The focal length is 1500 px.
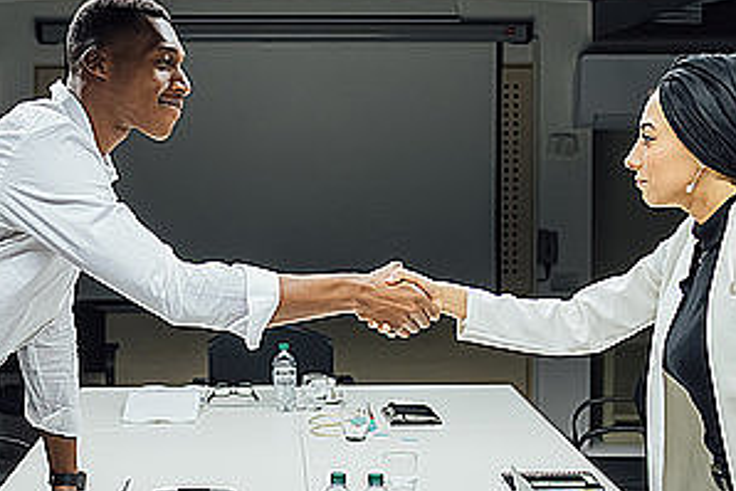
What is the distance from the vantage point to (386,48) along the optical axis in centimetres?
842

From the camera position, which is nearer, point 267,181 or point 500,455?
point 500,455

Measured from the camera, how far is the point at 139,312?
8.50m

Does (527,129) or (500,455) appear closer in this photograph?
(500,455)

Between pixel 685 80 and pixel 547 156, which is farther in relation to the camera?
pixel 547 156

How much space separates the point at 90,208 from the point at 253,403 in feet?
8.15

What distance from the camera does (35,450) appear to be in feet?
14.9

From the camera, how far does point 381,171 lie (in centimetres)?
853

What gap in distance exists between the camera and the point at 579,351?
3.72 metres

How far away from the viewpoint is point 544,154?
8.45m

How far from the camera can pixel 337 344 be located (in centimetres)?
885

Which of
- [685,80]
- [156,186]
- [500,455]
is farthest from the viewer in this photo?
[156,186]

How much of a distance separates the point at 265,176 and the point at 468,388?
2862 millimetres

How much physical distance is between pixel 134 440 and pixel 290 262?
388 cm

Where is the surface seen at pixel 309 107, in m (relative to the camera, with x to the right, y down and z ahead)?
(-0.33, -0.78, 8.45)

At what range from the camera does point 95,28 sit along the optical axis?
10.7ft

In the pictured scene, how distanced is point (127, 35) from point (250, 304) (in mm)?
650

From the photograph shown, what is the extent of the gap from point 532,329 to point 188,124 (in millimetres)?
5039

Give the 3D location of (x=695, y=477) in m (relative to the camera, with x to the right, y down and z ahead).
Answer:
(0.62, 0.44, 2.86)

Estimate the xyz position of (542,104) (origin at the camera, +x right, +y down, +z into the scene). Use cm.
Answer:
(97, -78, 842)

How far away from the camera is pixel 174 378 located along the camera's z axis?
27.9 ft

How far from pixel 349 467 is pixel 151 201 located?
4357 mm

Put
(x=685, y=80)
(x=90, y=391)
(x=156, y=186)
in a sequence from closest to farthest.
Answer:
1. (x=685, y=80)
2. (x=90, y=391)
3. (x=156, y=186)
